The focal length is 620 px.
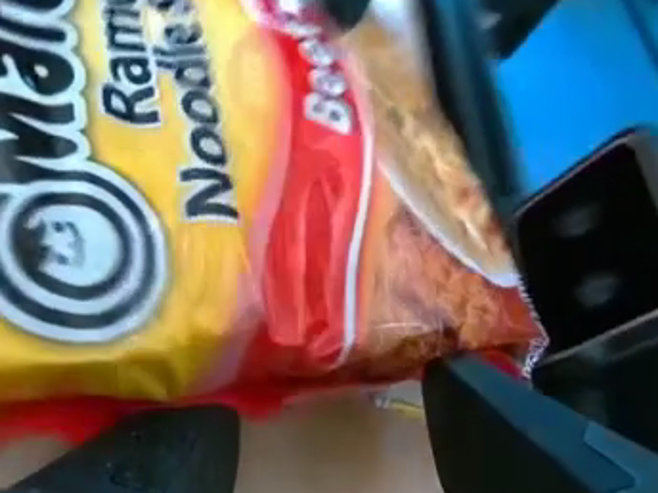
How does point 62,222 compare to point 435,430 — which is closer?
point 62,222

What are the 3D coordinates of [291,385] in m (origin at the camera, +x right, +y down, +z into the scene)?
(-0.006, 0.020, 0.088)

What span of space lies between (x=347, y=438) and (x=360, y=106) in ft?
0.24

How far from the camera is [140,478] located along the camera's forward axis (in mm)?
59

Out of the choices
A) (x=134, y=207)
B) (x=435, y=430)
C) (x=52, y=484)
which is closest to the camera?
(x=52, y=484)

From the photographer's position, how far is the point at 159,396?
77 mm

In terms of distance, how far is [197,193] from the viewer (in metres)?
0.09

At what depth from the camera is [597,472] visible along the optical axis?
0.211ft

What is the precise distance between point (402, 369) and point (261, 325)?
0.03 metres

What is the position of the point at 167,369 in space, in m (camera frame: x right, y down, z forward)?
(-0.020, 0.015, 0.076)

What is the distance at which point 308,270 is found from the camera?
0.09 m

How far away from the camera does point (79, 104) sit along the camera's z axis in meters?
0.08

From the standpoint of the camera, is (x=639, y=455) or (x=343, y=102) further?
(x=343, y=102)

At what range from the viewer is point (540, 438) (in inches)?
2.81

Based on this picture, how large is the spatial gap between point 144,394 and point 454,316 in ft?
0.17

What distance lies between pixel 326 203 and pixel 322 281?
0.044 feet

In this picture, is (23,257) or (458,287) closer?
(23,257)

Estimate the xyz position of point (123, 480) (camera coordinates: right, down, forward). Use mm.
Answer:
(-20, 23, 58)

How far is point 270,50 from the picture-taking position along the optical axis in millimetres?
104

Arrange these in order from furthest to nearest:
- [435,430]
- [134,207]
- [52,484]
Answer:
1. [435,430]
2. [134,207]
3. [52,484]

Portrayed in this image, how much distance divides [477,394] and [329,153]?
0.04 m

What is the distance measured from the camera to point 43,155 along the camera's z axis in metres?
0.08

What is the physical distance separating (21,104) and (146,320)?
3.3cm
